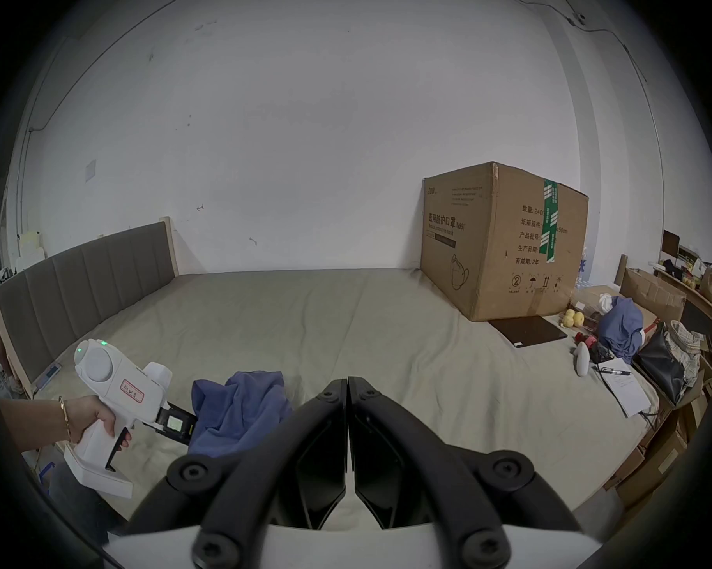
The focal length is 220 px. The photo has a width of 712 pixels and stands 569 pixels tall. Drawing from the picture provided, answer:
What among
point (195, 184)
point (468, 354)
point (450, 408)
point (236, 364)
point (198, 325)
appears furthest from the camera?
point (195, 184)

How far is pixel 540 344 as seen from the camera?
0.49m

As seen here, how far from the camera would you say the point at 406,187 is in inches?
41.40

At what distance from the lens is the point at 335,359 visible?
483 millimetres

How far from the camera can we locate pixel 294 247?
1.13 meters

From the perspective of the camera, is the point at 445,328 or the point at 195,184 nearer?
the point at 445,328

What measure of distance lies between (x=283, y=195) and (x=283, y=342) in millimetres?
801

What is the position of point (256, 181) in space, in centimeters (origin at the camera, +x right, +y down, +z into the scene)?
(-51.1, -53.5, 99.3)

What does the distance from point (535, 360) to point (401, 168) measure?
100.8 centimetres

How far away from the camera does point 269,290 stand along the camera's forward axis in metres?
0.87

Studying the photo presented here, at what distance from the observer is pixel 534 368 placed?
408 millimetres

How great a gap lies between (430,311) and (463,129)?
1.02 meters

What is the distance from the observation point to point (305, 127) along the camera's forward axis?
2.993 ft

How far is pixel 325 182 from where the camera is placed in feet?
3.36

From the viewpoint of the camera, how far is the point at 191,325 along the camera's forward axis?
0.58 metres

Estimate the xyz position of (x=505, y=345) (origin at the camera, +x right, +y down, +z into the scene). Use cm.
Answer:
(41.2, 16.7, 51.0)

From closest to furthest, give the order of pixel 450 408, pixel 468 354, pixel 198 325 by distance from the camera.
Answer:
1. pixel 450 408
2. pixel 468 354
3. pixel 198 325

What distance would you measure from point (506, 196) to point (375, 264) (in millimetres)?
767

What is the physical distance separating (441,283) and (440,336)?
38.4cm

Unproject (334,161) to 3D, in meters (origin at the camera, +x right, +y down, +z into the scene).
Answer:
(-0.104, -0.608, 0.989)

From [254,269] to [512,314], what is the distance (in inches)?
48.71

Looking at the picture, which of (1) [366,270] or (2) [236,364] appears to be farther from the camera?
(1) [366,270]

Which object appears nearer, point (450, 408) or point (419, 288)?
point (450, 408)
